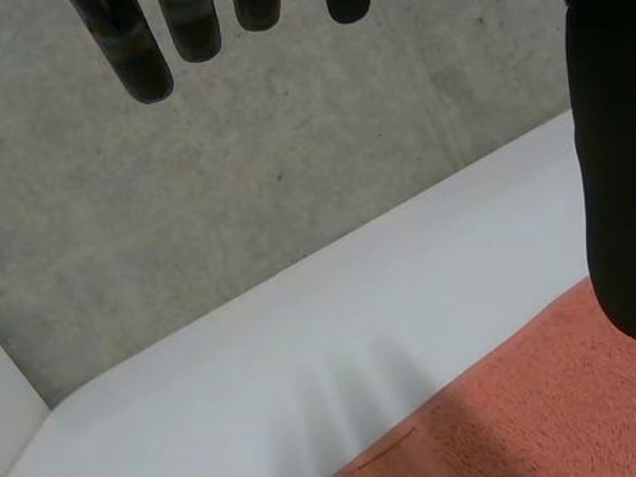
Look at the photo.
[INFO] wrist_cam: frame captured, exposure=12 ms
**Verify: pixel (388, 355) has smaller depth from the camera than the grey concrete wall at (267, 156). Answer in JSON.**
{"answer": true}

**Is pixel (131, 274) located more distant from the camera compared to the white table at (337, 337)? Answer in JSON.**
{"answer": true}

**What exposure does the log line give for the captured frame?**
The log gives an exposure of 12 ms.

**how far is pixel (308, 298) from the grey concrete wall at (267, 156) in real life
Give it in inches. Answer in JSON.**
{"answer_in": 7.8}

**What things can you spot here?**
I can see black gripper fingers, a white surface, a reddish-orange cloth and a grey concrete-like surface.

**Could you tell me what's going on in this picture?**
Black gripper fingers reach in from the edges over a smooth white surface with a reddish-orange fuzzy cloth on it, next to a mottled grey concrete-like area.

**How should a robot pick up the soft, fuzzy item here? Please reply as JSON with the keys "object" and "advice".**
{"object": "reddish-orange cloth", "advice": "Pinch a fold or edge gently and lift slowly so the fabric doesn't slip or snag."}

